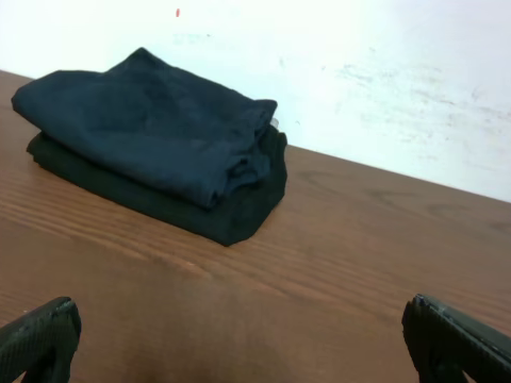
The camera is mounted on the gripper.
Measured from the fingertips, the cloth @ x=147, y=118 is 37.6cm away.
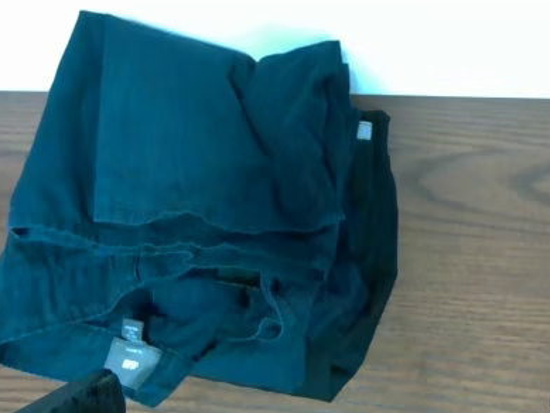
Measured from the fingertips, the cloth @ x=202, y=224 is 24.6cm away.
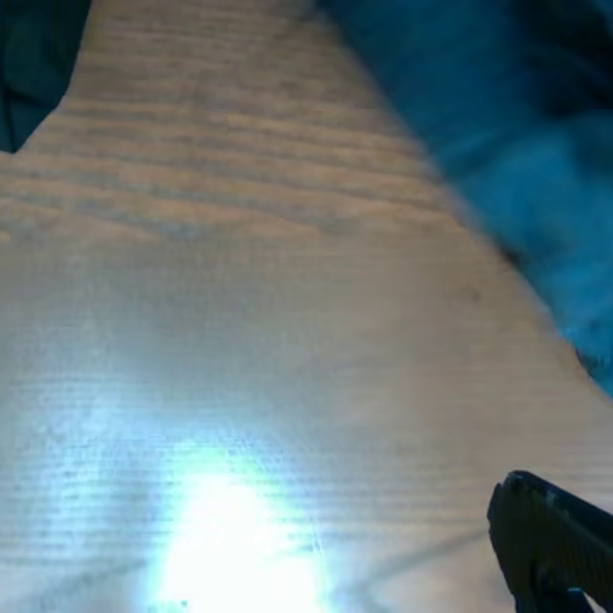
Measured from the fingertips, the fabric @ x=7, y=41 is 23.0cm away.
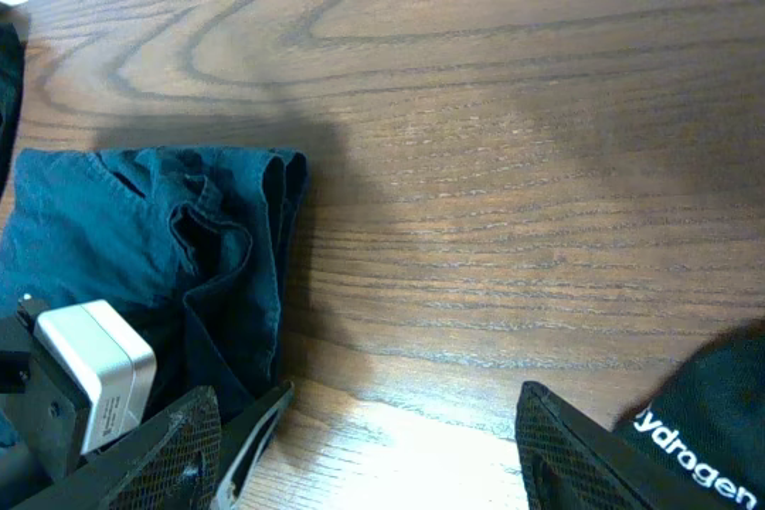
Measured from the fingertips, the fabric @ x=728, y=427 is 16.1cm away.
